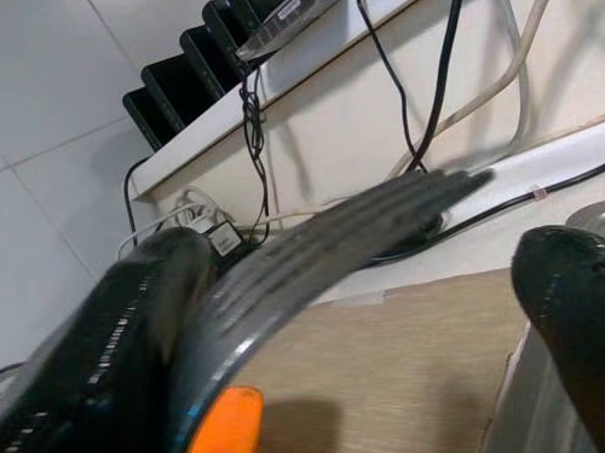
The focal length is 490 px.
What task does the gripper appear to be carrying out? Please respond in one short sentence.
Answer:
The gripper appears to be picking up or moving a fork.
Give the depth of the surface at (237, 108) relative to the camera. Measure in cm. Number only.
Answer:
56.6
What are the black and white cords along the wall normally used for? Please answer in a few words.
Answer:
Carrying electrical power or data
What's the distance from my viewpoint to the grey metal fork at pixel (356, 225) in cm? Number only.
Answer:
6.5
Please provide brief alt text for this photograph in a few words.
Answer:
Fork near dark gripper fingers, with cables behind
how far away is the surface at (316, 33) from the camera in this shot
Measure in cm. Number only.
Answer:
45.3
